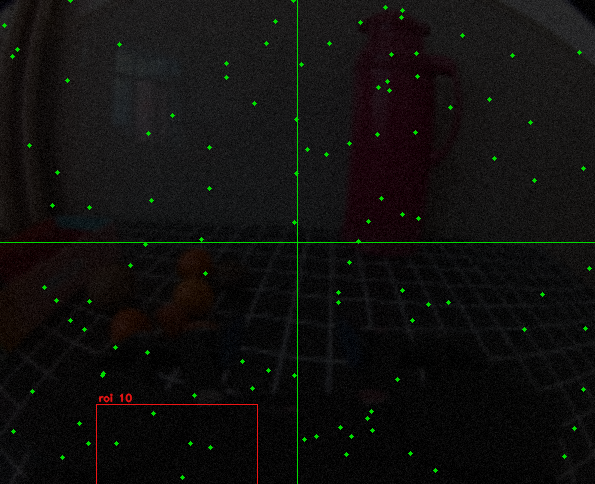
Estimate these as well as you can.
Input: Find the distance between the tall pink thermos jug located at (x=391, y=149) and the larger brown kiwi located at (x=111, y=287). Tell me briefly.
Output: Around 0.386 metres, point to point.
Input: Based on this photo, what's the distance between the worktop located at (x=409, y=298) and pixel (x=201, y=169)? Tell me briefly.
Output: roughly 0.431 metres
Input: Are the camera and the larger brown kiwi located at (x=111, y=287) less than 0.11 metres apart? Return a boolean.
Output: False
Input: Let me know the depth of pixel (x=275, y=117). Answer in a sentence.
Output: Pixel (x=275, y=117) sits about 0.455 metres away.
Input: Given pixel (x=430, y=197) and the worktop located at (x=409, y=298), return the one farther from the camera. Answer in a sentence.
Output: Pixel (x=430, y=197), it's more distant.
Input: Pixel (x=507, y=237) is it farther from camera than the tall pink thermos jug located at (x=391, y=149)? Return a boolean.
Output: True
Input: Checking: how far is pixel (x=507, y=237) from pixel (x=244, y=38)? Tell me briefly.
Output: ~0.680 metres
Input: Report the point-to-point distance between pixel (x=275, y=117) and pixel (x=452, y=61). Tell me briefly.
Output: About 0.317 metres.
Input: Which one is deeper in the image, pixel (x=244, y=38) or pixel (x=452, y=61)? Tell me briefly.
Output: Looks like pixel (x=244, y=38).
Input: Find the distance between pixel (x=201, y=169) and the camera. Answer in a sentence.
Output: It's roughly 0.505 metres from the lens.
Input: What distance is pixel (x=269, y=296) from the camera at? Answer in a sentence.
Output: It's about 0.304 metres away.
